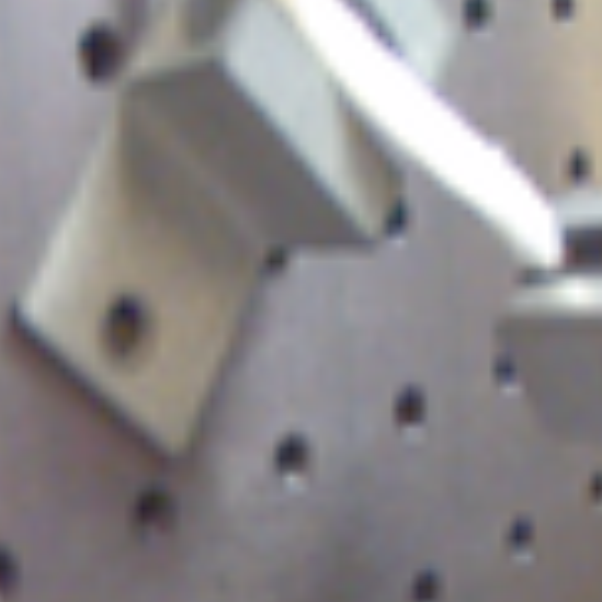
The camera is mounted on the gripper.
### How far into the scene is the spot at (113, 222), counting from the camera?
From the viewpoint of this photo, the spot at (113, 222) is 139 millimetres away.

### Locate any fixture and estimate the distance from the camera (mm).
(231, 123), 131 millimetres

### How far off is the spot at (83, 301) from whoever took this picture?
The z-distance from the camera to the spot at (83, 301) is 137 millimetres.

